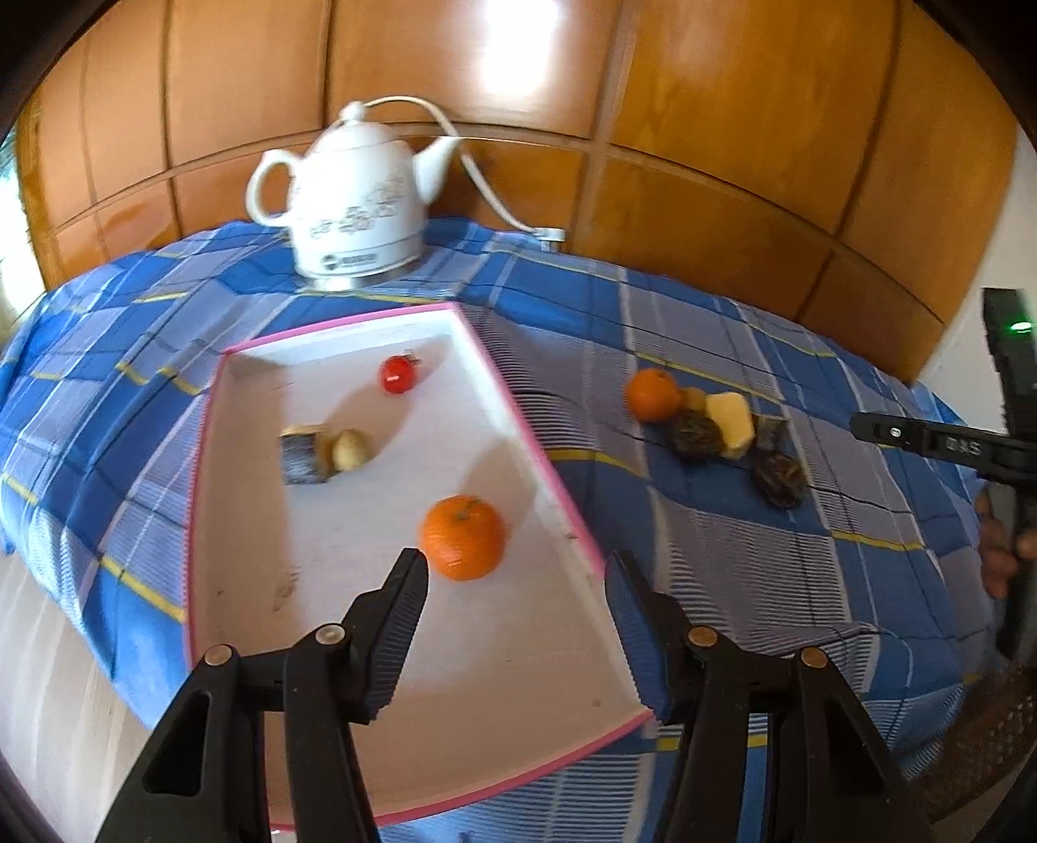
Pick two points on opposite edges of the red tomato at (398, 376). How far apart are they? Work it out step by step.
Actual span: about 2.7 cm
Edges: (398, 354), (398, 395)
Apparent span = 395 - 354 = 41 px
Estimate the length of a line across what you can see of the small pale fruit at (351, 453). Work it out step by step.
Actual span: about 2.3 cm
Edges: (351, 429), (351, 471)
Apparent span = 471 - 429 = 42 px
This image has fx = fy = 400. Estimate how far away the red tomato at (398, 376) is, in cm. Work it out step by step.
Distance = focal length * actual span / apparent span = 400 * 2.7 / 41 = 26.3 cm
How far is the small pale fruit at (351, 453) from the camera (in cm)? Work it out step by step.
Distance = focal length * actual span / apparent span = 400 * 2.3 / 42 = 21.9 cm
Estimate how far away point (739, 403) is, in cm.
26.2
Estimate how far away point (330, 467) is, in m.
0.200
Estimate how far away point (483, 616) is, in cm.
17.3
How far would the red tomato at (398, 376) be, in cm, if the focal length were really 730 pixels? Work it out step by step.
Distance = focal length * actual span / apparent span = 730 * 2.7 / 41 = 48.1 cm
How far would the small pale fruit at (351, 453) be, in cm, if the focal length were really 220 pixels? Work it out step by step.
Distance = focal length * actual span / apparent span = 220 * 2.3 / 42 = 12.0 cm
